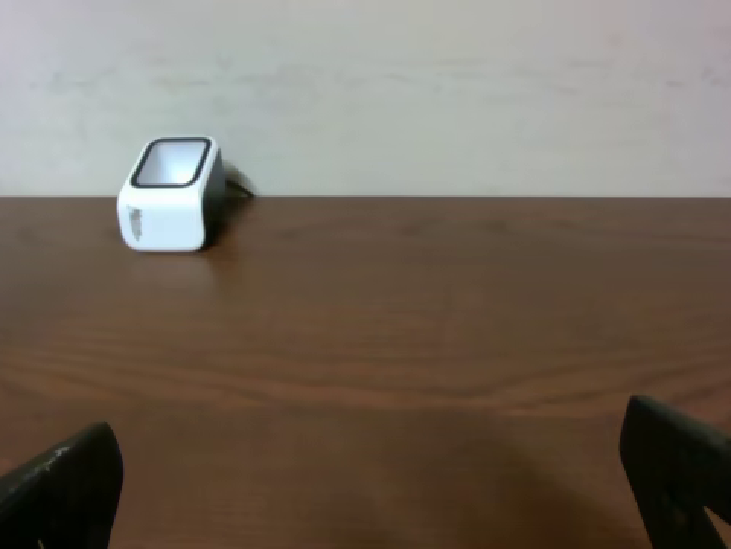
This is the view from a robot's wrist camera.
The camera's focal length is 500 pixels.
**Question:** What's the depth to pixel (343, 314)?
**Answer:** 0.409 m, roughly.

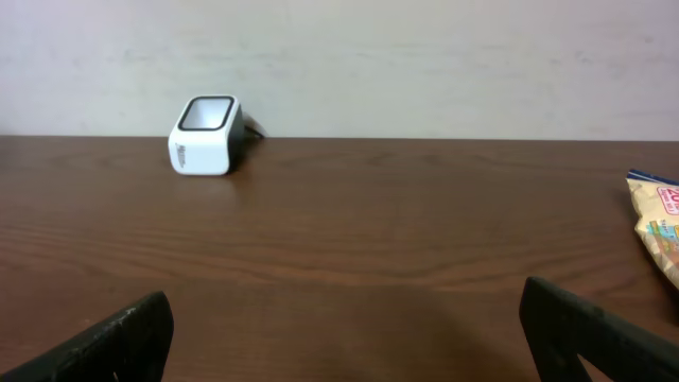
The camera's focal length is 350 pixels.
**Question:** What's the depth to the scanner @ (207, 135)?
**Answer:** 0.482 m, roughly.

